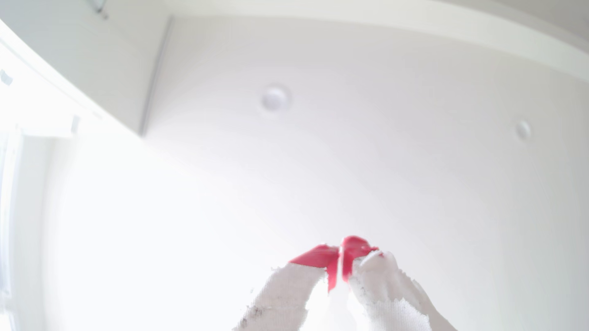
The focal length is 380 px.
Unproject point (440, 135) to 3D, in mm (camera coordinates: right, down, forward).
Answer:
(213, -61, 587)

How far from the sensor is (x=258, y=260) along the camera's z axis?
0.56 metres

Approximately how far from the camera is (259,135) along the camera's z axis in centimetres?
58.0

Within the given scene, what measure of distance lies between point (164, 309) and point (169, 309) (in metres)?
0.01

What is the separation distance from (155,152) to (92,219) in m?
0.18

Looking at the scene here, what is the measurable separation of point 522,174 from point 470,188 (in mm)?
123

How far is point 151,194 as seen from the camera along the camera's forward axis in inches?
22.30

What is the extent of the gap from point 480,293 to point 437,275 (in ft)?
0.31

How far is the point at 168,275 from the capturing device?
1.810 ft

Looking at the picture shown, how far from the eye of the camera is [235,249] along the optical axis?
0.56m

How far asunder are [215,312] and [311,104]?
364 millimetres

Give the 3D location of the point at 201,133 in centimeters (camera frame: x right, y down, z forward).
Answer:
(-17.1, -6.3, 57.9)

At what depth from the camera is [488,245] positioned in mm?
566

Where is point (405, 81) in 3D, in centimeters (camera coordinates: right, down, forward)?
(16.0, -15.4, 59.7)

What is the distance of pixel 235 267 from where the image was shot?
1.822 feet

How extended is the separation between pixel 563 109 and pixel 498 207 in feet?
0.95

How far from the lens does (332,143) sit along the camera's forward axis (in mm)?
581

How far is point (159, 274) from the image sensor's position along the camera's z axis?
55.2cm
